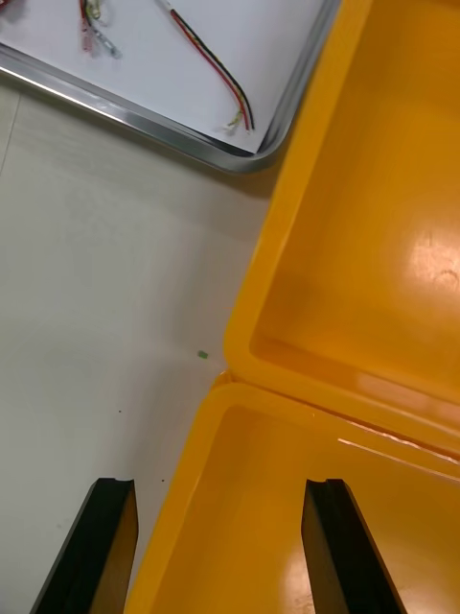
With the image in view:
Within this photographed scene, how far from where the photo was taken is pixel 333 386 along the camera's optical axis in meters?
0.231

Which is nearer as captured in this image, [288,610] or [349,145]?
[349,145]

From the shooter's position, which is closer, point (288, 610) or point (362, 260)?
point (362, 260)

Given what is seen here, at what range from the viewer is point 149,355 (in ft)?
0.982

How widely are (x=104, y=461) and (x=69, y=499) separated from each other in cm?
4.5

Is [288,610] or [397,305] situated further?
[288,610]

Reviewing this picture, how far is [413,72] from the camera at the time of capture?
0.267 m

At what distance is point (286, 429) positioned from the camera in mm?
299

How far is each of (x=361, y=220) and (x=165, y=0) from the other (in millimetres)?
214

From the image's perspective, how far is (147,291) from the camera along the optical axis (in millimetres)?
295

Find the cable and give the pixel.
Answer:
(207, 58)

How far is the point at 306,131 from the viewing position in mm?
214

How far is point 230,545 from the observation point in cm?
31.1

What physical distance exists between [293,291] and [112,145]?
0.176m

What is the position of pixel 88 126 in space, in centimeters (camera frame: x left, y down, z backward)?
(10.0, -13.6, -28.3)

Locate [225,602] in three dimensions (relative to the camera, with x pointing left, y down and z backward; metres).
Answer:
(-0.003, 0.251, -0.316)

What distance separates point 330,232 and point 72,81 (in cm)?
22.4

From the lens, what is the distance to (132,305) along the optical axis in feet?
0.971
